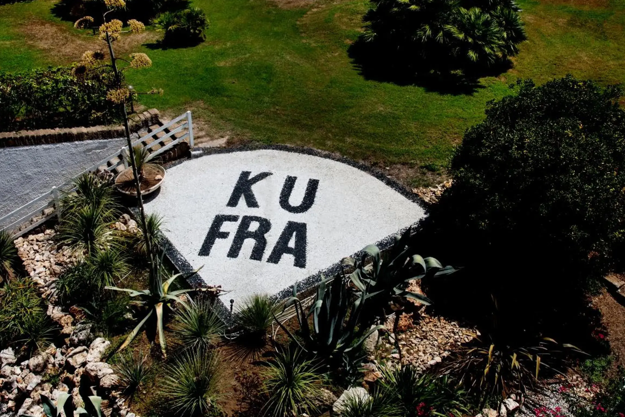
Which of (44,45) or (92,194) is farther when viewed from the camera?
(44,45)

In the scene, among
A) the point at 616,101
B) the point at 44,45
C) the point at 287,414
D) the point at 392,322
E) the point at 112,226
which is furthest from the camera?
the point at 44,45

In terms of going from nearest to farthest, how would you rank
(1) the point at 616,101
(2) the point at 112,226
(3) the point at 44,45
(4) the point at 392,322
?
(4) the point at 392,322 → (2) the point at 112,226 → (1) the point at 616,101 → (3) the point at 44,45

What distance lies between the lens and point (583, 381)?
8.48m

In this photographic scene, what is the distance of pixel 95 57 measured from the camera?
724cm

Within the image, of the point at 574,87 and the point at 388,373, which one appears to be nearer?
the point at 388,373

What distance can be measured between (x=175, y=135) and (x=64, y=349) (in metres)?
5.70

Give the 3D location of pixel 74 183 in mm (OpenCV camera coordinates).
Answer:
(-4818, -501, 11198)

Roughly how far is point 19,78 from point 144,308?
21.1 ft

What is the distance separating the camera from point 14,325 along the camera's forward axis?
9431mm

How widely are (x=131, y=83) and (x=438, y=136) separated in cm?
837

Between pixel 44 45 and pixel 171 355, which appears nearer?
pixel 171 355

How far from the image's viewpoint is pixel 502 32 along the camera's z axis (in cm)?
1631

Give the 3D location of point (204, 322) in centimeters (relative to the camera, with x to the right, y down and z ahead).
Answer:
(-165, 174, 848)

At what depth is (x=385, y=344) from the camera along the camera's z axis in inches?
345

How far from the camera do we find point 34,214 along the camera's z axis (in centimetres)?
1138

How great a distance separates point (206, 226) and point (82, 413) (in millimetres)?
4724

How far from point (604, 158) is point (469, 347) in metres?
3.66

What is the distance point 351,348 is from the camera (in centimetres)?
787

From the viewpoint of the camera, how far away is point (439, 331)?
9.16m

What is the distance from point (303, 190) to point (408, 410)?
18.4ft

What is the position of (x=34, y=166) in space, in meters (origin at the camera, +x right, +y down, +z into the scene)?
(-5.77, -0.87, 11.46)

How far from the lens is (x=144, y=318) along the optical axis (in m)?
8.82
